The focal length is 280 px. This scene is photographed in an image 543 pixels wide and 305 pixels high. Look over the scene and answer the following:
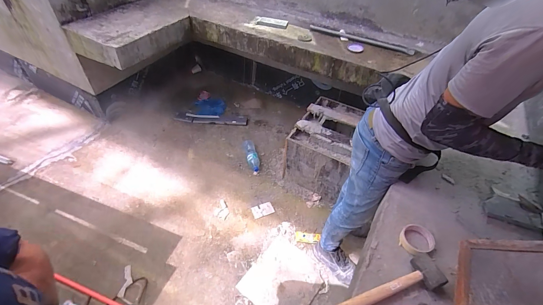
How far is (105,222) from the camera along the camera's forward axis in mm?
1574

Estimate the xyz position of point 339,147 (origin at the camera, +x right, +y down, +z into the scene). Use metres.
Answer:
(0.382, -0.026, 1.549)

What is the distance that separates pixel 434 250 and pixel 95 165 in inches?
77.12

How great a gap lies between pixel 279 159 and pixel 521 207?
1.323m

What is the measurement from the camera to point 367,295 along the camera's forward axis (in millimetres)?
652

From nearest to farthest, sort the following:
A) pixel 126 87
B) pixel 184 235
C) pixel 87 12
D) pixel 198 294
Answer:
pixel 198 294 < pixel 184 235 < pixel 87 12 < pixel 126 87

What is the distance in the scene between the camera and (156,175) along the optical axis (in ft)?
5.910

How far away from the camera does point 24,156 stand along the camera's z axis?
1873mm

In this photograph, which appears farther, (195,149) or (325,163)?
(195,149)

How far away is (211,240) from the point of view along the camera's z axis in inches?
59.97

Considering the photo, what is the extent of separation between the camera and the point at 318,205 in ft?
5.563

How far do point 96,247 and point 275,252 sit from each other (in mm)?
949

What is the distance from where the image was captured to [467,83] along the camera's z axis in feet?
1.908

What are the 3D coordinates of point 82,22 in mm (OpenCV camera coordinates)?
(-1140, -786, 1667)

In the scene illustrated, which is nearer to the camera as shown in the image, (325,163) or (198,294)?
(198,294)

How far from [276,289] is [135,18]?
72.03 inches

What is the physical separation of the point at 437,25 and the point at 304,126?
37.67 inches

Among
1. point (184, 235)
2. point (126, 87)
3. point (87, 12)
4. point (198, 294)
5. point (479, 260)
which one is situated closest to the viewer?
point (479, 260)

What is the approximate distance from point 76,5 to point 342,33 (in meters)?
1.605

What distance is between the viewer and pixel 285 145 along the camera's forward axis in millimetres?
1624

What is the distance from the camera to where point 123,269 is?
1392 mm

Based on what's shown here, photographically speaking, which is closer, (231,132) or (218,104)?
(231,132)

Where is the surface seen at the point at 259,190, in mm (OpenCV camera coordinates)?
(-78, 243, 1762)
